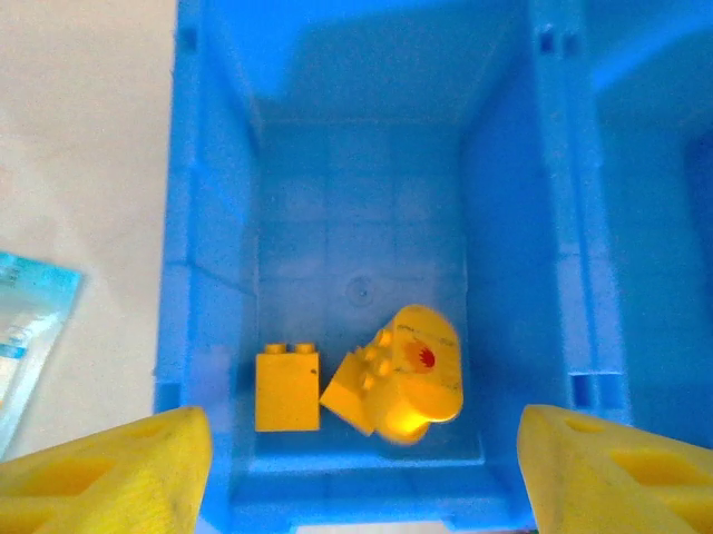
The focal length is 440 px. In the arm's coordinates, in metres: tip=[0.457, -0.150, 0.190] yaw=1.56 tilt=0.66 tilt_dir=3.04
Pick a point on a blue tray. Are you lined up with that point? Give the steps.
Blue tray: at (488, 161)
Spot straight below the gripper: (345, 389)
Gap right in the image ≈ 0.074 m
Gap up in the image ≈ 0.115 m
Image right, in the arm's axes = (cos(yaw), sin(yaw)) = (cos(1.56), sin(1.56)) = (0.011, 1.000)
Image up, in the arm's axes = (-sin(yaw), cos(yaw)) = (-1.000, 0.011)
Move = gap right × image right + gap up × image up = 0.074 × (0.011, 1.000) + 0.115 × (-1.000, 0.011) = (-0.114, 0.075) m
Target = tip + move = (0.457, -0.150) + (-0.114, 0.075) = (0.343, -0.075) m
Distance to move = √((-0.114)² + 0.075²) = 0.136 m
Lined up (within 0.02 m)? 0.136 ≥ 0.02, so no
